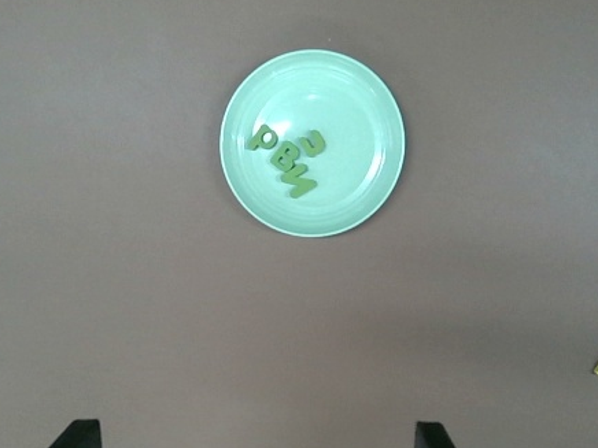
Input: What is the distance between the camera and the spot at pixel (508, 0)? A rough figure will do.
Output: Its depth is about 580 millimeters.
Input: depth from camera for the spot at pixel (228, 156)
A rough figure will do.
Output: Approximately 589 millimeters.
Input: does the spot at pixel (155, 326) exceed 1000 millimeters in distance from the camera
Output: no
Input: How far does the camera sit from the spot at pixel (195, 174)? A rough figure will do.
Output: Somewhere near 612 millimeters.
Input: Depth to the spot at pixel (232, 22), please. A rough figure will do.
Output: The depth is 592 millimeters.
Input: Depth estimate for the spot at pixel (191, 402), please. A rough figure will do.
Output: About 642 millimeters from the camera.
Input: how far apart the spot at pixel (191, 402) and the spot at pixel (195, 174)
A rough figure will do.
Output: Around 278 millimeters.
